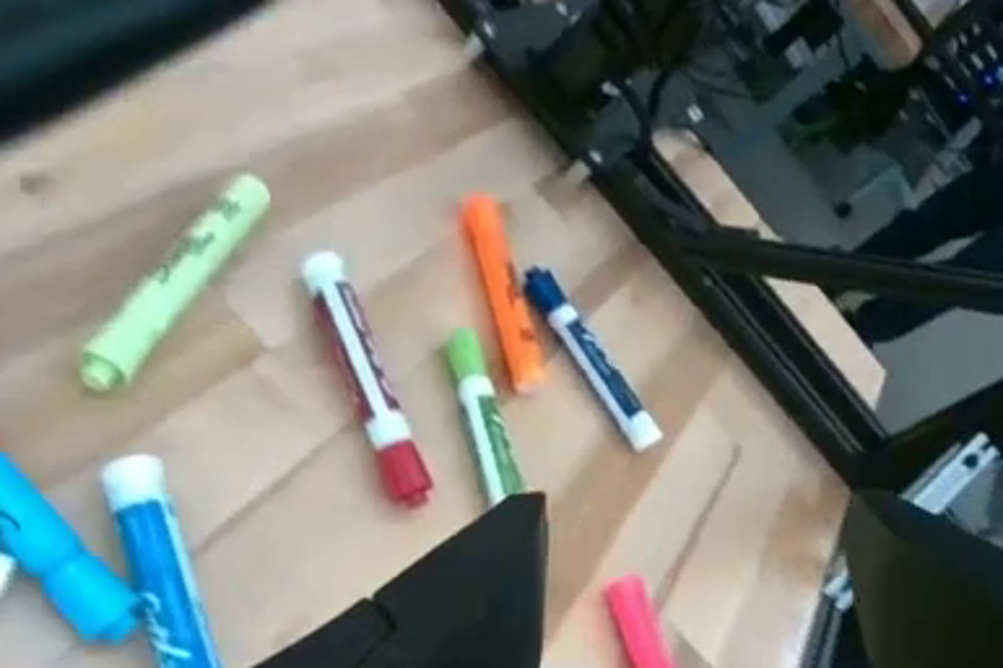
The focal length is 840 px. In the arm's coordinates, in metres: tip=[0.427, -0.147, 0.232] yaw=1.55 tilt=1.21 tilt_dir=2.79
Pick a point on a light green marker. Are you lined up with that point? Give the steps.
Light green marker: pixel (113, 357)
Where the gripper would land, going straight down: below the picture
Offset right in the picture ≈ -0.071 m
Offset up in the picture ≈ 0.146 m
Picture right, in the arm's axes = (cos(yaw), sin(yaw)) = (cos(1.55), sin(1.55)) = (0.021, 1.000)
Picture up, in the arm's axes = (-sin(yaw), cos(yaw)) = (-1.000, 0.021)
Move = offset right · picture right + offset up · picture up = -0.071 · (0.021, 1.000) + 0.146 · (-1.000, 0.021) = (-0.147, -0.068) m
Goal = tip + move = (0.427, -0.147) + (-0.147, -0.068) = (0.280, -0.215) m
Distance to move = √((-0.147)² + (-0.068)²) = 0.162 m
Lined up (within 0.02 m)? 0.162 ≥ 0.02, so no
